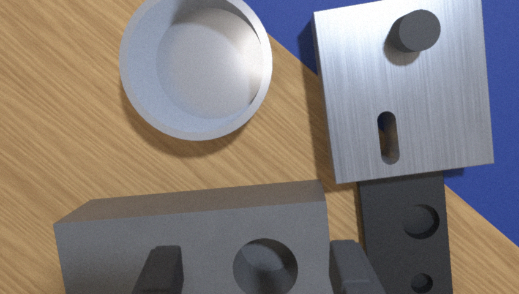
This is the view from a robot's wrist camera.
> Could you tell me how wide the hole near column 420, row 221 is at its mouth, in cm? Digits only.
2.5
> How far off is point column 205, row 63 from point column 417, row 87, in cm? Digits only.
13.7
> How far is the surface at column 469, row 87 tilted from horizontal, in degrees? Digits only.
0
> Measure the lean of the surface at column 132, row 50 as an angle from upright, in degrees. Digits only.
1
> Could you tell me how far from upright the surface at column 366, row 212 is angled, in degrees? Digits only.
90
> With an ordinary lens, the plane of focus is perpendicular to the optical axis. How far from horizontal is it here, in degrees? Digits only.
10
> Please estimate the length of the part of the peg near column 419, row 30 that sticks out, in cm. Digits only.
2.5
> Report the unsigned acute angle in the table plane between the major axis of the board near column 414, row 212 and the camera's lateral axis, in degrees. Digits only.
82
